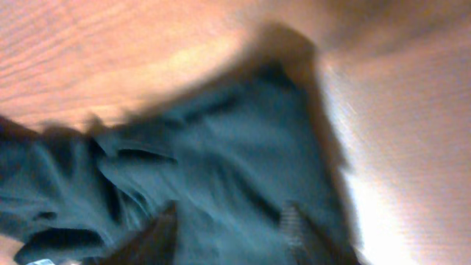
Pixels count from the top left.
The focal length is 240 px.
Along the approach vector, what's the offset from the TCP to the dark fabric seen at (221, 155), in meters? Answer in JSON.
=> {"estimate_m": 0.07}
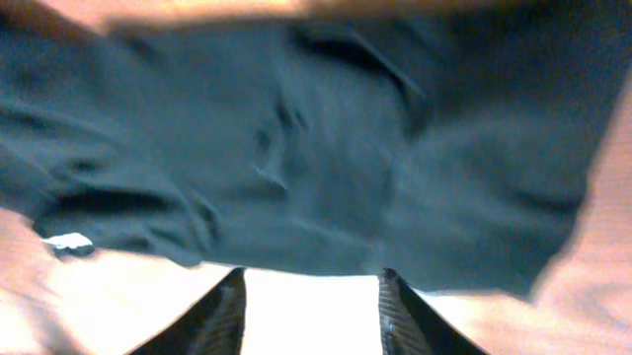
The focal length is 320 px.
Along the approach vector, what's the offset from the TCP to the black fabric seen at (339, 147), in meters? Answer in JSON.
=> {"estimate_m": 0.12}
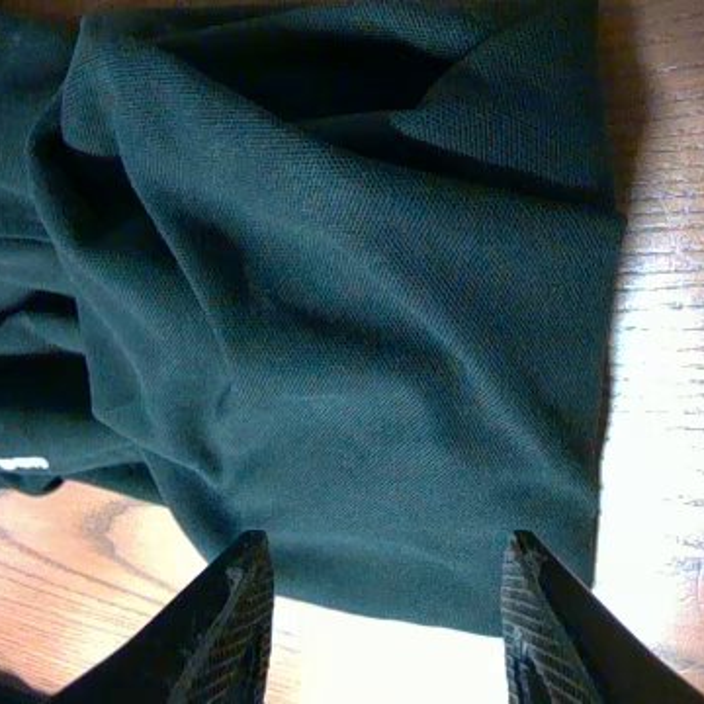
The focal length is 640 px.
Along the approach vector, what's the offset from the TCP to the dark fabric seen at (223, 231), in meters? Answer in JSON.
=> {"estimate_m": 0.09}
